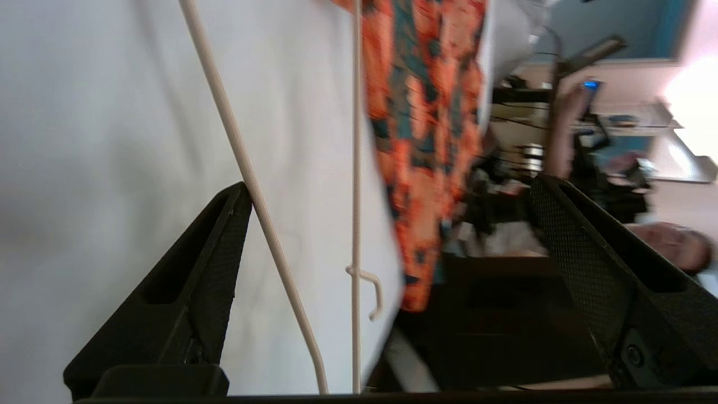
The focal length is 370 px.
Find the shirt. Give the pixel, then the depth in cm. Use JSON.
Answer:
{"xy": [432, 112], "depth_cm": 39.6}

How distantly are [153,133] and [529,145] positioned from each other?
173.9 centimetres

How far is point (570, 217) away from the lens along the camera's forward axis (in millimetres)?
114

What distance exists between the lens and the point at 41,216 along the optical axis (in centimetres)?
9.3

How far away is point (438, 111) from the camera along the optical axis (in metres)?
0.396

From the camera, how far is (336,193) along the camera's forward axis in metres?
0.245

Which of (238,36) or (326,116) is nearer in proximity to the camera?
(238,36)

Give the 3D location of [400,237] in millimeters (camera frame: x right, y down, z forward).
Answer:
(43, 30, 369)

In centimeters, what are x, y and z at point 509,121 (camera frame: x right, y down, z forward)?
(69.8, -39.6, 166.5)

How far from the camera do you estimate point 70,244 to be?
0.100 metres

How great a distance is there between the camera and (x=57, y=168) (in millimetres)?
96

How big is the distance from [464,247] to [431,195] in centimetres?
26.0

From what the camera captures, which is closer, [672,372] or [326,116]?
[672,372]

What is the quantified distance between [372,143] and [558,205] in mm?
196

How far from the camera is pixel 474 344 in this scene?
18.61 inches

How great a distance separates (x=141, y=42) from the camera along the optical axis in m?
0.114

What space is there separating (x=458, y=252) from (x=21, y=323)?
604mm

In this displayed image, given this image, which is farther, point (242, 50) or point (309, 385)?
point (309, 385)

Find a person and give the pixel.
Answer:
(673,246)
